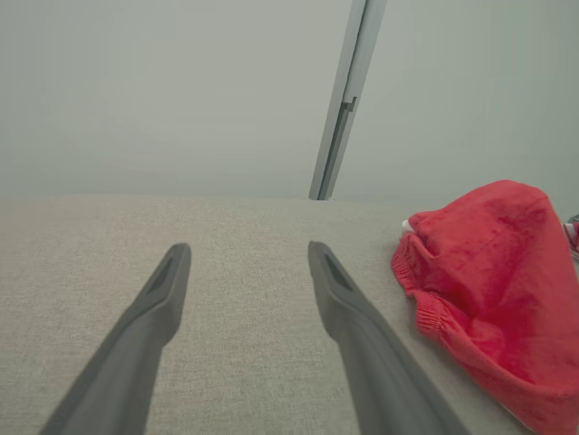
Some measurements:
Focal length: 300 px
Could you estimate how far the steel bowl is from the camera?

I can't answer that: there isn't a steel bowl in the photo.

